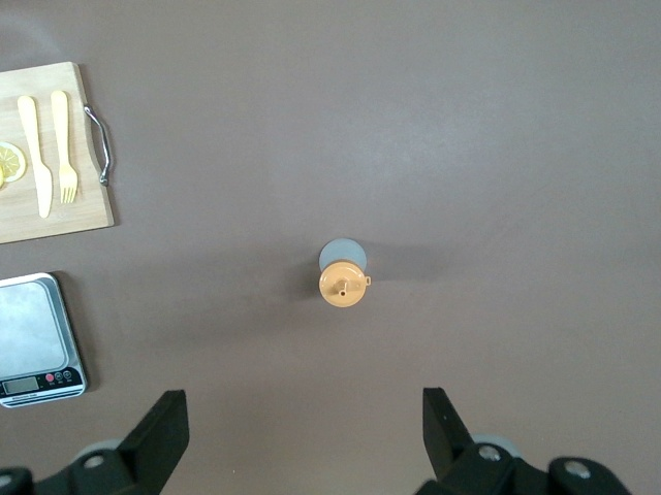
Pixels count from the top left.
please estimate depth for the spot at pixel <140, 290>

62.6 centimeters

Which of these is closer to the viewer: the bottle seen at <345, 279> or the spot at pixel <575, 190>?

The bottle seen at <345, 279>

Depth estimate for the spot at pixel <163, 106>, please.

58.5 centimeters

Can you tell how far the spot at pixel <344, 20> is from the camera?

56.1 centimeters

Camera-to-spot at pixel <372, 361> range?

63.2 centimeters

